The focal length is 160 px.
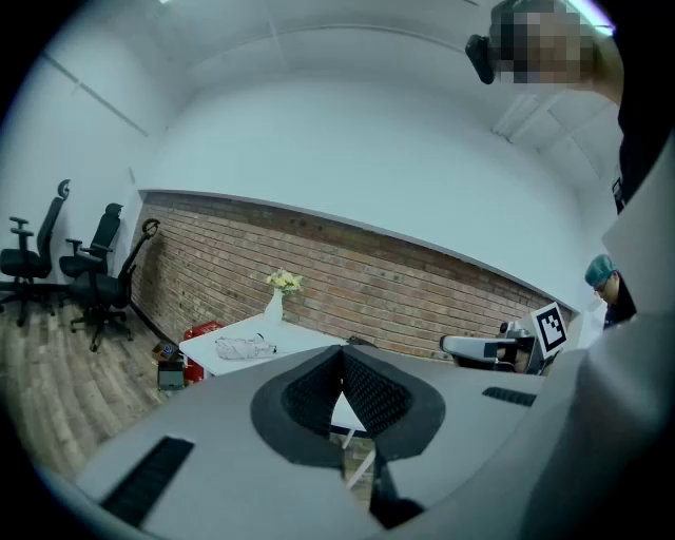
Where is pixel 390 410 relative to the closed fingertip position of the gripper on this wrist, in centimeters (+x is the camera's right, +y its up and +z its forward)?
(1.5, -1.0, -5.5)

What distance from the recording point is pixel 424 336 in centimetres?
88.1

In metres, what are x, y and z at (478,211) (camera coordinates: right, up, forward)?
(0.872, 0.362, 0.770)

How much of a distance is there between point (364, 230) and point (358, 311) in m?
0.491

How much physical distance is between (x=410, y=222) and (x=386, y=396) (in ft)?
2.895

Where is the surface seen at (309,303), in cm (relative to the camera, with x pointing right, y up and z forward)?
(-17.1, -20.3, 93.5)

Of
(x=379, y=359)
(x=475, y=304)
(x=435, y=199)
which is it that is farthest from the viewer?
(x=475, y=304)

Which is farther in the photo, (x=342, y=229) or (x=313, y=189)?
(x=342, y=229)

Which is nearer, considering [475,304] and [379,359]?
[379,359]

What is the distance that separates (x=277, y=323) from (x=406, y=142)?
4.431 ft

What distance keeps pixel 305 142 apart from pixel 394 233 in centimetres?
80.7

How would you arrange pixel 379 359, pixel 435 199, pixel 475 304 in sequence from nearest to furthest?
pixel 379 359 < pixel 435 199 < pixel 475 304

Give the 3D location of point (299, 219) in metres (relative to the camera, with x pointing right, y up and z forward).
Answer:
(-0.250, 0.317, 0.976)

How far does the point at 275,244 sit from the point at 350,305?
60.5 centimetres

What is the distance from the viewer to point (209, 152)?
90.7cm

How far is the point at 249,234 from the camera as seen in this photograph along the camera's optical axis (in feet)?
3.247

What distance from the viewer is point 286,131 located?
2.845 ft

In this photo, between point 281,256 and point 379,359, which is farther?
point 281,256

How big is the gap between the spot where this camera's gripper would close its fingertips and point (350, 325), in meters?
0.851

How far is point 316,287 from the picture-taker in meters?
0.940

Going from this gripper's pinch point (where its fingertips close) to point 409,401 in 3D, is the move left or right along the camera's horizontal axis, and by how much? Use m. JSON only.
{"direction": "right", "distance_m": 0.019}

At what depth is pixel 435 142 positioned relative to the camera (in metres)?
0.798

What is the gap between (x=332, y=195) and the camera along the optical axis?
82.6 cm

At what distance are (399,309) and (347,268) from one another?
39.8cm

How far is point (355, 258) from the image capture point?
0.940 metres

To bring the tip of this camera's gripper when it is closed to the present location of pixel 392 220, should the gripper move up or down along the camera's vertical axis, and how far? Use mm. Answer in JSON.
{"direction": "up", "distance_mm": 312}

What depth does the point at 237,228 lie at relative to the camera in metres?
0.998
